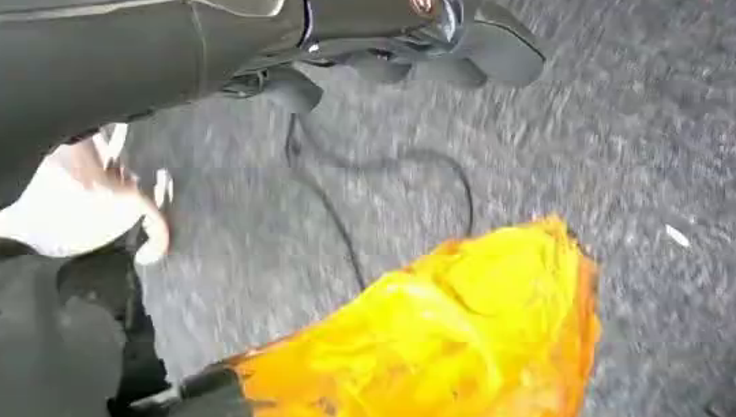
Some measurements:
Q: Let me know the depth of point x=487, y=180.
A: 66.8 cm.
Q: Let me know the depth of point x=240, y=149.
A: 90.2 cm.
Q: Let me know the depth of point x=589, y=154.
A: 60.6 cm.
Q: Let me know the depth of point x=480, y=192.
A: 67.1 cm.
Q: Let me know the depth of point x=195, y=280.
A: 92.5 cm.
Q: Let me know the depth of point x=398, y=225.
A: 72.4 cm.
